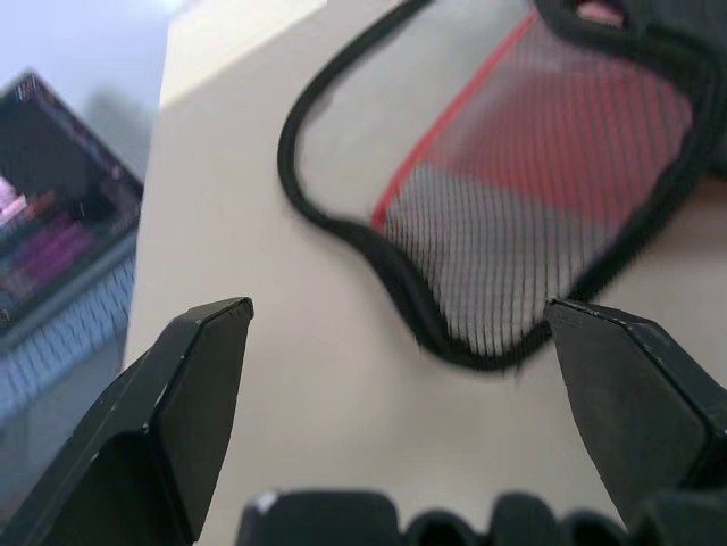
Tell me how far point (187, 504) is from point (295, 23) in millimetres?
401

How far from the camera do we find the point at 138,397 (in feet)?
0.201

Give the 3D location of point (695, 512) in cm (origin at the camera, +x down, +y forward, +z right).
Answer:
(2.6, 4.9, 3.7)

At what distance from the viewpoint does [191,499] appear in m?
0.067

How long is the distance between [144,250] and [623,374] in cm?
30.2

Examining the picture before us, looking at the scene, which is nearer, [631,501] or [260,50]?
[631,501]

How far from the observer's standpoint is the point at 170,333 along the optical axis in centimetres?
7.3

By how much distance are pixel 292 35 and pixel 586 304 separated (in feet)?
1.172

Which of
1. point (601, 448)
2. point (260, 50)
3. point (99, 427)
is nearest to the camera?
point (99, 427)

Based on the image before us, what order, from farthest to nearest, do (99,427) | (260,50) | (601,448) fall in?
1. (260,50)
2. (601,448)
3. (99,427)

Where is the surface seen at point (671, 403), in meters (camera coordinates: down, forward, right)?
(0.018, 0.064, 0.044)

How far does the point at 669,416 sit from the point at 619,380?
0.039ft

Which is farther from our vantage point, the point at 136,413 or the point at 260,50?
the point at 260,50

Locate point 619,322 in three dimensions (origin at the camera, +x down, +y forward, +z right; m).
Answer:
(0.008, 0.077, 0.044)

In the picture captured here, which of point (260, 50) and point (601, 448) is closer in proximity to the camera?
point (601, 448)

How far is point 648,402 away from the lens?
0.069 metres

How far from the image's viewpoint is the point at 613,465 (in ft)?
0.252

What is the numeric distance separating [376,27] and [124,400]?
0.300 meters

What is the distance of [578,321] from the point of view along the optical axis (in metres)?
0.091

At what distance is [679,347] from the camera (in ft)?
0.233

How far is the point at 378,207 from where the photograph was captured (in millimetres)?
213

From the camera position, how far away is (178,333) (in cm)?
7.3
